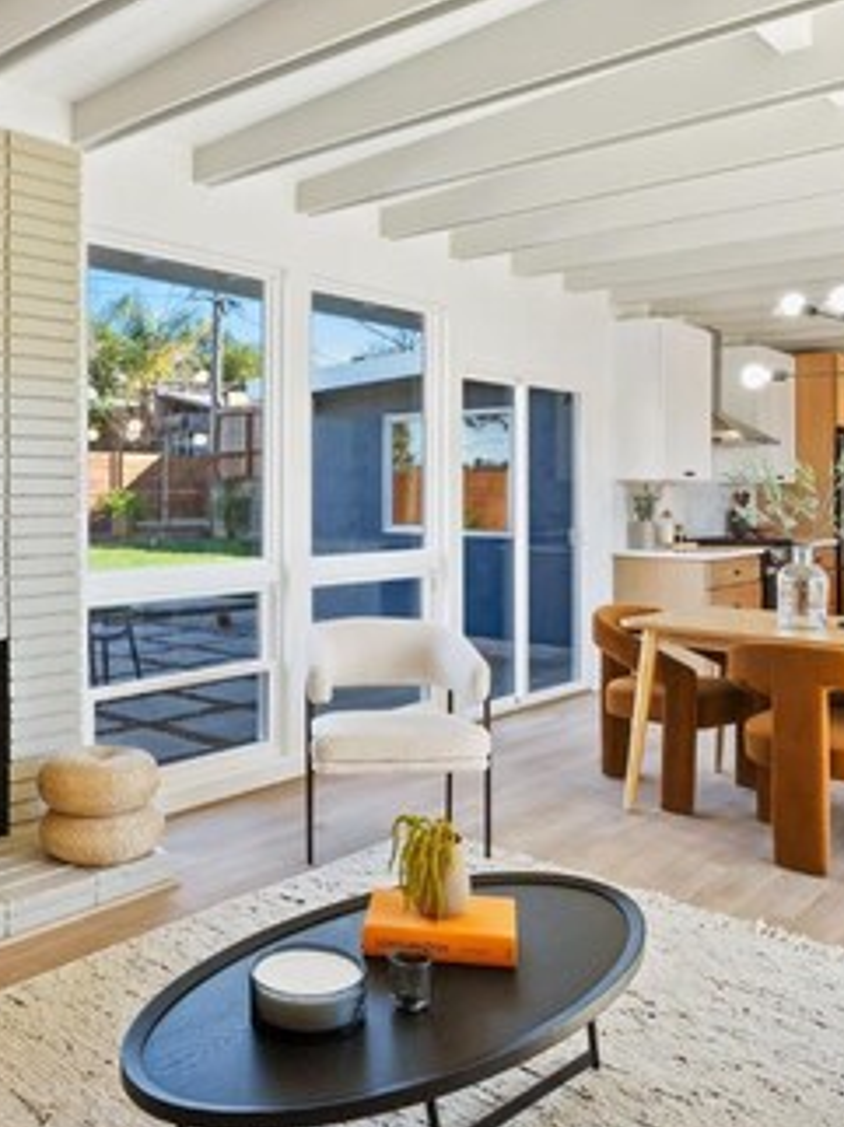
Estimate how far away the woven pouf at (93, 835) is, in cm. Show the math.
Endpoints: (38, 838), (163, 833)
Real size ≈ 39.7 cm
Size in the image = √((163 - 38)² + (838 - 833)²) = 125 px
Focal length ≈ 1070 px
Depth = focal length × real size / size in the image = 1070 × 39.7 / 125 = 339.8 cm
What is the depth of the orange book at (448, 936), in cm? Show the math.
Endpoints: (363, 921), (519, 933)
Real size ≈ 29.7 cm
Size in the image = √((519 - 363)² + (933 - 921)²) = 156 px
Depth = focal length × real size / size in the image = 1070 × 29.7 / 156 = 203.7 cm
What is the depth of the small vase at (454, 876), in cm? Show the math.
Endpoints: (459, 842), (453, 916)
Real size ≈ 14.4 cm
Size in the image = √((459 - 453)² + (916 - 842)²) = 74 px
Depth = focal length × real size / size in the image = 1070 × 14.4 / 74 = 208.2 cm
